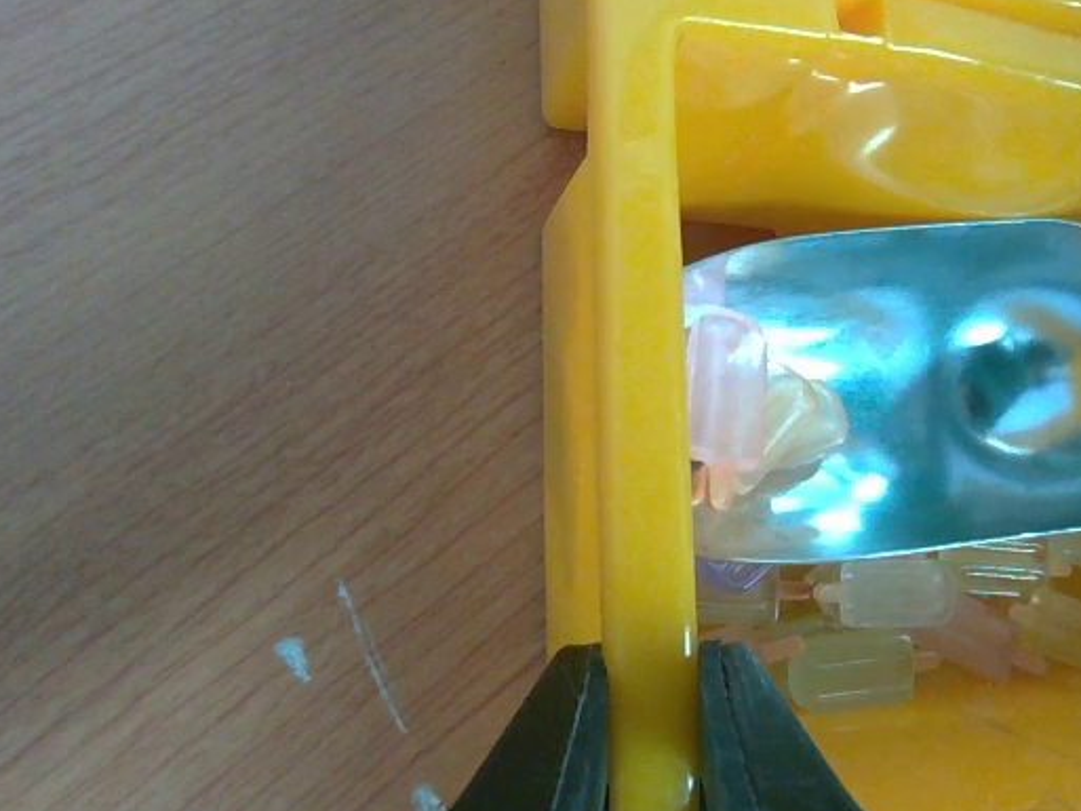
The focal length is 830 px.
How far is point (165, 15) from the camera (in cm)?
15.0
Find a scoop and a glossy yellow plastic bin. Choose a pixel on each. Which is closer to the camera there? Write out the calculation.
Scoop: pixel (1029, 380), depth ≈ 14.9 cm
Glossy yellow plastic bin: pixel (768, 95), depth ≈ 11.8 cm
Compare the depths: 11.8 < 14.9
Closer: glossy yellow plastic bin
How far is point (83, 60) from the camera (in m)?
0.14
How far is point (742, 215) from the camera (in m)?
0.16
